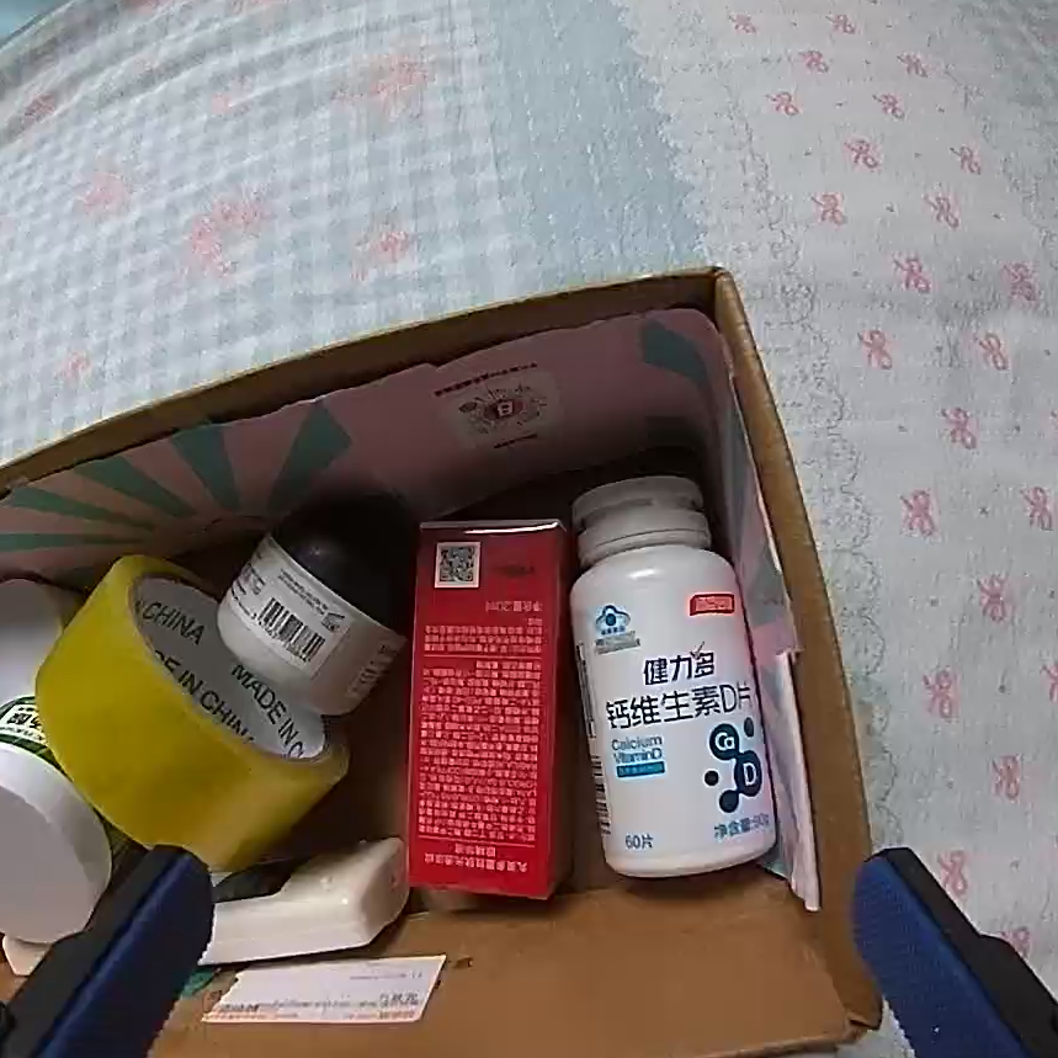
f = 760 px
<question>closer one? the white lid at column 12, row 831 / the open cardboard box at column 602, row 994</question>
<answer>the open cardboard box</answer>
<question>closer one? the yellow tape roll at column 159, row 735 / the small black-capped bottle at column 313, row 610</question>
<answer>the yellow tape roll</answer>
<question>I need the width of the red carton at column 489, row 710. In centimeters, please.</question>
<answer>about 4.3cm</answer>
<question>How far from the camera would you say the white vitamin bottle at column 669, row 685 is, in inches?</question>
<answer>about 7.0in</answer>
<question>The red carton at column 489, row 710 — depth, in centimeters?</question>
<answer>about 19.5cm</answer>
